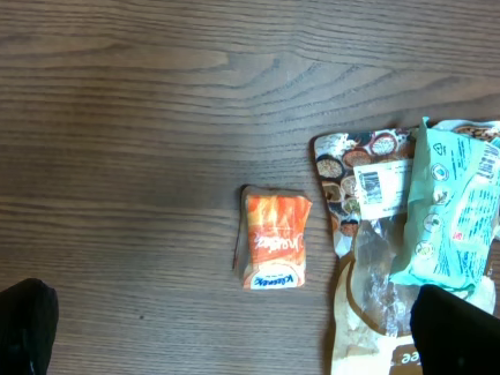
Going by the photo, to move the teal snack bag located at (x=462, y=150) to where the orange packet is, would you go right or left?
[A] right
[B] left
[B]

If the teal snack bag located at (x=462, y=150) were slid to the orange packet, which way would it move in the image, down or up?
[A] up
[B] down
[B]

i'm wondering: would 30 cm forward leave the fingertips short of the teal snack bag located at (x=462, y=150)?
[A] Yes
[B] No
[B]

